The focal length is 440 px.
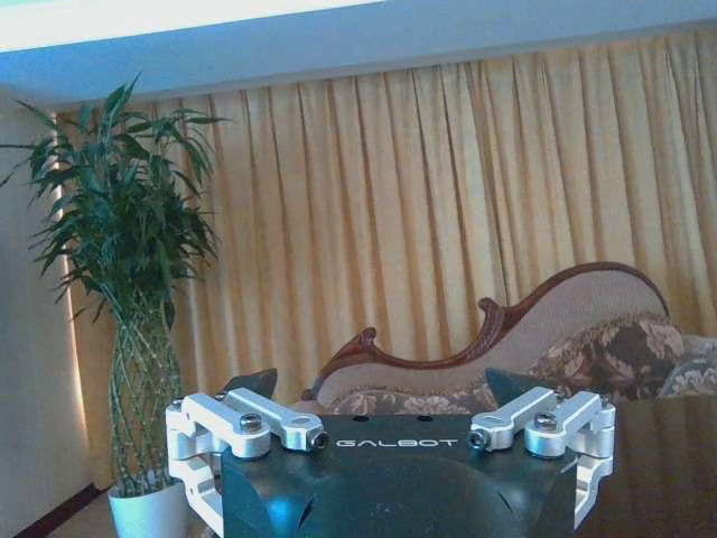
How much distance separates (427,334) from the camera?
8.395 ft

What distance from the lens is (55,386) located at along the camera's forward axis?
8.029 ft

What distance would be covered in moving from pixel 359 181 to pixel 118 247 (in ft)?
4.387

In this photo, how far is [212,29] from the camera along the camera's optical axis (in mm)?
1896

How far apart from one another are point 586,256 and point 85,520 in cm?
311.3

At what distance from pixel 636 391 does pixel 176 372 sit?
193.0 cm

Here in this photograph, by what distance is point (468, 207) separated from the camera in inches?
99.88

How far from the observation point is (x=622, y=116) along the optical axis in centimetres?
257.0

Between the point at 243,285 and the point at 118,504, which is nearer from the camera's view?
the point at 118,504

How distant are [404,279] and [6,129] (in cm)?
228.5

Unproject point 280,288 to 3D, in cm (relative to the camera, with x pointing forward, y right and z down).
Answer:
(260.5, -47.4, 8.2)

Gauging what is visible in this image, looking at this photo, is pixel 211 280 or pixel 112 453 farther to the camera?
pixel 211 280

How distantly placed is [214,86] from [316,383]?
181.5 centimetres

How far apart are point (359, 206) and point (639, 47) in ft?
6.256

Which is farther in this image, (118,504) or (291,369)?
(291,369)

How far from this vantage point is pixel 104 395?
8.195ft

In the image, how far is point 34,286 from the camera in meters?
2.379

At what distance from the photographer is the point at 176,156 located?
2.650 metres

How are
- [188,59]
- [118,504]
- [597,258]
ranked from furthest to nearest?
[597,258]
[188,59]
[118,504]

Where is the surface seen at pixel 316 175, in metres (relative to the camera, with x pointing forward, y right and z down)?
(2.613, -0.264, -0.589)

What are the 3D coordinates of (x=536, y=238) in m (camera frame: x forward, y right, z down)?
(2.593, 1.032, -0.216)

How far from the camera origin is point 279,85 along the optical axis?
8.654ft

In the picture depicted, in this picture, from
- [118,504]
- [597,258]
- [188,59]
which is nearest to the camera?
[118,504]
